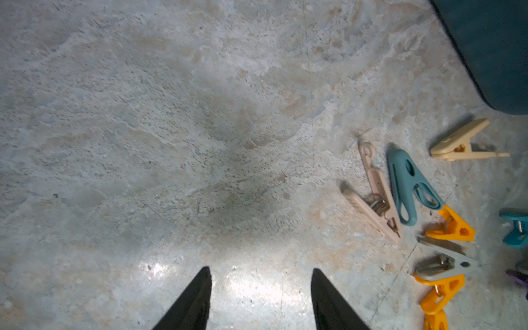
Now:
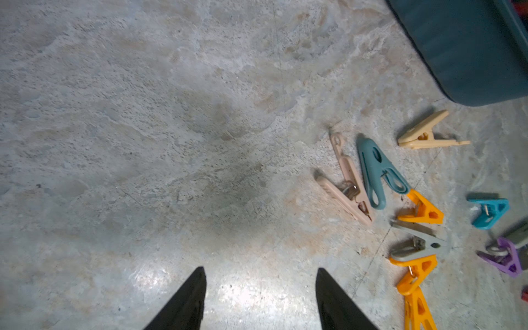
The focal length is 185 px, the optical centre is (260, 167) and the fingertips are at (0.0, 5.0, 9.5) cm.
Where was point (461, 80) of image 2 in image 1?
[508, 86]
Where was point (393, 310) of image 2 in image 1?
[415, 328]
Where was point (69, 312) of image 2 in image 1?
[89, 324]
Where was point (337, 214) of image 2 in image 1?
[362, 228]
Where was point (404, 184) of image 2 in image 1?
[437, 199]
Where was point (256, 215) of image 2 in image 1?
[279, 228]
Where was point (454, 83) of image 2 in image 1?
[496, 89]
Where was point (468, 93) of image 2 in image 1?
[514, 101]
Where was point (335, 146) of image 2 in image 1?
[364, 157]
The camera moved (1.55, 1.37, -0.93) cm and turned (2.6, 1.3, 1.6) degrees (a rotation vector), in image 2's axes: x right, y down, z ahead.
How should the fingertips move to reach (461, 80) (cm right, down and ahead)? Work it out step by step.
In image 1: (508, 86)
Lens distortion: small
Corrected for the turn = (508, 86) rotated by (-2.6, -1.3, -1.6) degrees = (490, 92)
Parallax in x = 490 - 461 = 29 px
Pixels from centre = 490 - 260 = 230 px
Depth = (focal length * move right - pixels from centre * move ahead) / parallax = (185 * 1.55 - 230 * (-0.93)) / 29 = (286.75 - (-213.9)) / 29 = 500.65 / 29 = 17.3 cm
Right of the camera ~ 18.9 cm
Down from the camera ~ -7.7 cm
Offset = (right, down, depth) - fingertips = (18.9, -7.7, 17.3) - (0.0, 5.0, 9.5) = (18.9, -12.7, 7.8) cm
Would closing now pinch that exact spot? no
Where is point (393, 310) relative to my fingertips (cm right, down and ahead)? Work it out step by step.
In image 1: (415, 328)
Lens distortion: small
Corrected for the turn = (415, 328) rotated by (-2.6, -1.3, -1.6) degrees = (419, 336)
Parallax in x = 419 - 393 = 26 px
Pixels from centre = 419 - 260 = 159 px
Depth = (focal length * move right - pixels from centre * move ahead) / parallax = (185 * 1.55 - 159 * (-0.93)) / 26 = (286.75 - (-147.87)) / 26 = 434.62 / 26 = 16.7 cm
Right of the camera ~ 12.0 cm
Down from the camera ~ 12.1 cm
Offset = (right, down, depth) - fingertips = (12.0, 12.1, 16.7) - (0.0, 5.0, 9.5) = (12.0, 7.1, 7.2) cm
Would closing now pinch that exact spot? no
